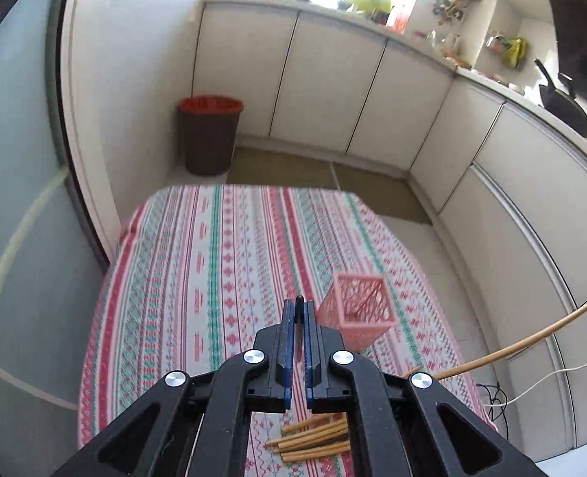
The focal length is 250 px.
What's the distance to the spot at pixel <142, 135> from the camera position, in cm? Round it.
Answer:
Depth: 60 centimeters.
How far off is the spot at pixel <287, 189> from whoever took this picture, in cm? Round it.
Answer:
56 centimeters from the camera.
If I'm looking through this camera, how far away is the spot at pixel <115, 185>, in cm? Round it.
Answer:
About 51 centimeters.
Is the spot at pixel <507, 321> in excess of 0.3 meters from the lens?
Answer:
yes
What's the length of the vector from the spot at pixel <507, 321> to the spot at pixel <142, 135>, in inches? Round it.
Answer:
Close to 52 inches.
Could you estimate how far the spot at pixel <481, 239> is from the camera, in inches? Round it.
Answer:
Close to 30 inches.
